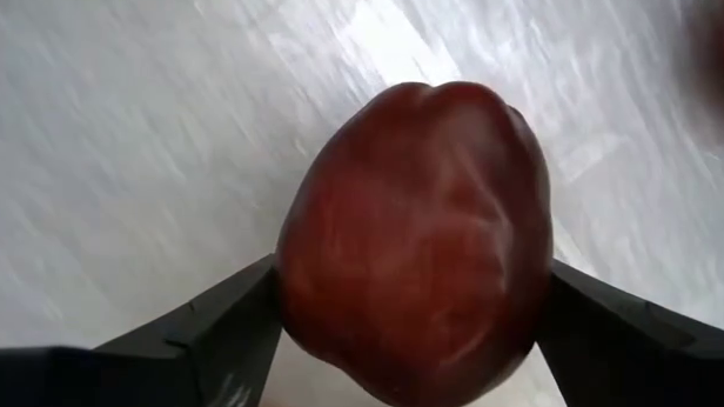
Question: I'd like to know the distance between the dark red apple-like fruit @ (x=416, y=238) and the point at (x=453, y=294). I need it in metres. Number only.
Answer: 0.013

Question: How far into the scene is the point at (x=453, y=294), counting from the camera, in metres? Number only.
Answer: 0.076

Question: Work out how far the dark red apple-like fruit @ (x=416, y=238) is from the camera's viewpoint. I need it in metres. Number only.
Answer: 0.077

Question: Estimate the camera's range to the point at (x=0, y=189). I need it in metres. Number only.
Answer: 0.140

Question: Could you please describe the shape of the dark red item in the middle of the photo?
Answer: It is roughly rounded, with an uneven, lobed outline.

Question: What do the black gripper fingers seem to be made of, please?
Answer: Plastic or rubber.

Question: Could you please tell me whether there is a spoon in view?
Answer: No, there isn't.

